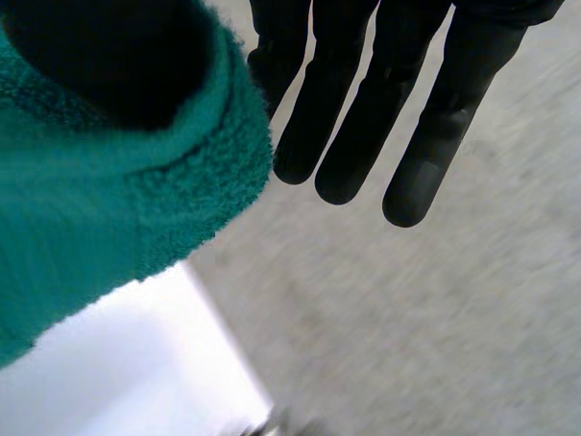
Looking at point (568,76) and point (171,399), the one further back is point (568,76).
The estimated depth of point (362,411) from the camera is 26.9 inches.
The estimated depth of point (281,278) from the camera is 27.9 inches.
From where the picture was taken, point (572,410) is about 24.0 inches away.
By my estimate, point (374,175) is 26.1 inches from the camera.
The range from the camera to point (533,290) is 24.2 inches.
